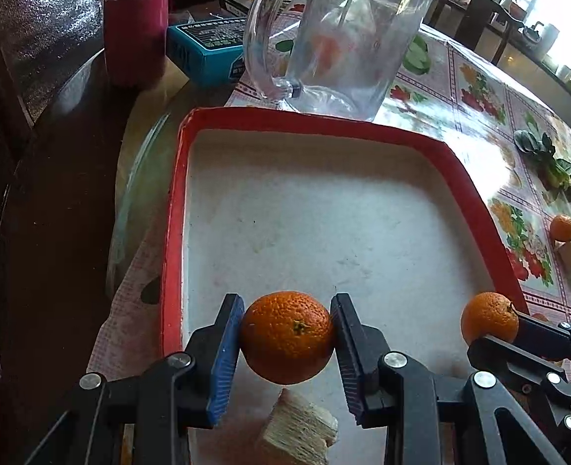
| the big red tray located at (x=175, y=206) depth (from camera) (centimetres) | 13.8 |
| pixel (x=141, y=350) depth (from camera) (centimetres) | 12.4 |
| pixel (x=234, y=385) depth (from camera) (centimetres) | 12.5 |
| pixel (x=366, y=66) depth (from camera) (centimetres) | 18.8 |
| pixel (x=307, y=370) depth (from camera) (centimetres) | 10.2 |
